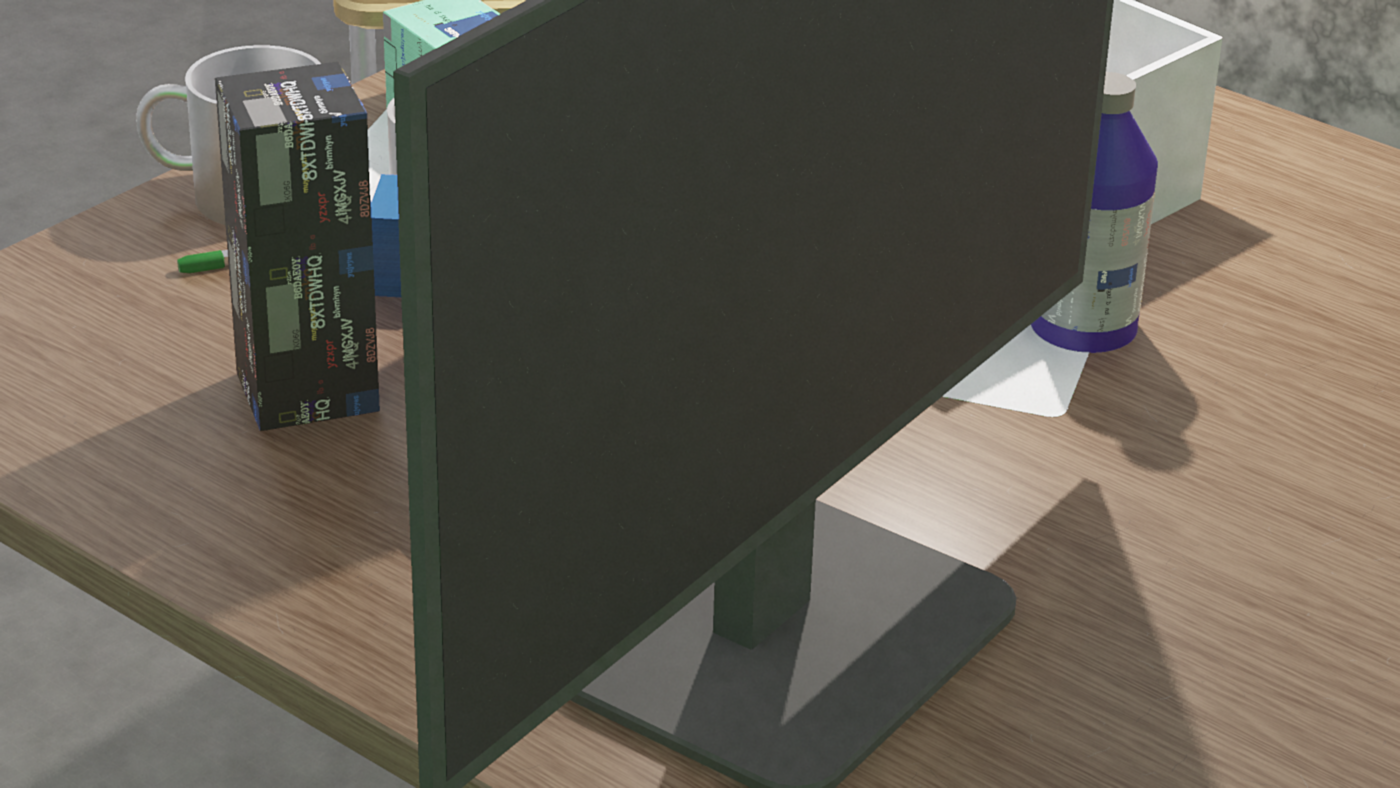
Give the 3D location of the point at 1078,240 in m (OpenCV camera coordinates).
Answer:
(0.217, -0.088, 1.656)

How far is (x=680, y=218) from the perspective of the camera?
128.1cm

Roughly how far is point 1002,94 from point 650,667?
35.0 centimetres

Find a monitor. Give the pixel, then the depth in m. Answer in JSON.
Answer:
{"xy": [714, 354], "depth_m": 1.348}

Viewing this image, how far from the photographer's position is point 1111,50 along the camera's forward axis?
1956 millimetres

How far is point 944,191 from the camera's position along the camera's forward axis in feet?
4.891

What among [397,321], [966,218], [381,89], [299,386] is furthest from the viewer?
[381,89]

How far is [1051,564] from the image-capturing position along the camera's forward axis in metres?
1.596

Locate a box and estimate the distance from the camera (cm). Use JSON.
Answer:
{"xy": [299, 243], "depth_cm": 163.0}

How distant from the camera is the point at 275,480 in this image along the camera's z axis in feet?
5.401

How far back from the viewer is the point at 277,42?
4107mm

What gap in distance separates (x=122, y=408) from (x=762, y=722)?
0.474m

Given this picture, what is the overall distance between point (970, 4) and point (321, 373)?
1.524 ft

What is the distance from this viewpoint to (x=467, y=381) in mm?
1185

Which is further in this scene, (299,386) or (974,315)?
(299,386)

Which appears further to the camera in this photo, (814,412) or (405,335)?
(814,412)

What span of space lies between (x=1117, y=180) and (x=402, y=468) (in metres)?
0.457

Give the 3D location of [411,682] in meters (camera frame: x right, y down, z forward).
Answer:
(-0.149, 0.149, 1.495)

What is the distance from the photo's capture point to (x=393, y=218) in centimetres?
178.9
